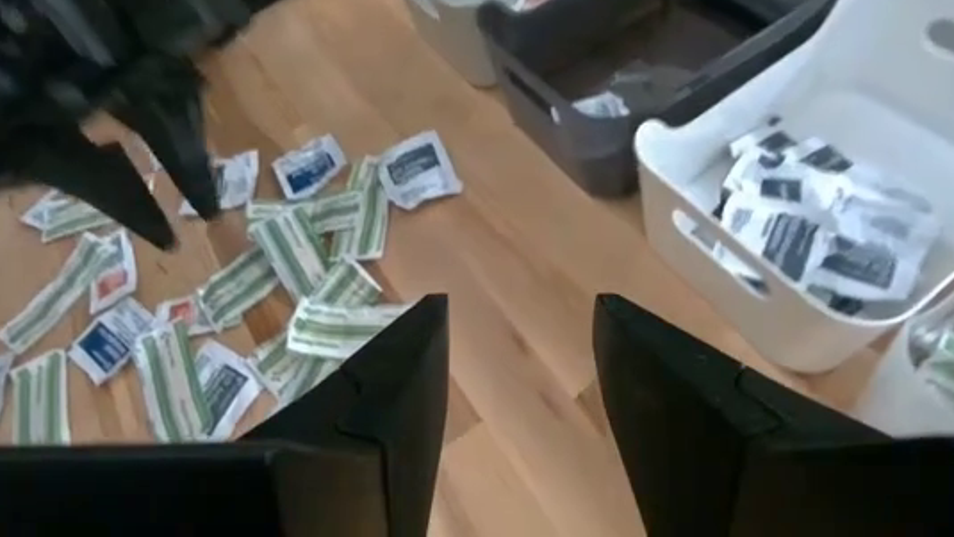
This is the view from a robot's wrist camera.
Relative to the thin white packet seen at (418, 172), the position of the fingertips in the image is lower.
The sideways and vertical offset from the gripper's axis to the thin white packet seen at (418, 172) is 5.0 cm to the left and 5.7 cm down.
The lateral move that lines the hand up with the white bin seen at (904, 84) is 24.5 cm to the right.
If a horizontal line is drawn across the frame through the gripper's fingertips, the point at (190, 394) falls below it.
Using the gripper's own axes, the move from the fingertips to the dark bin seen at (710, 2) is 16.7 cm to the right, 5.3 cm up and 36.7 cm forward.
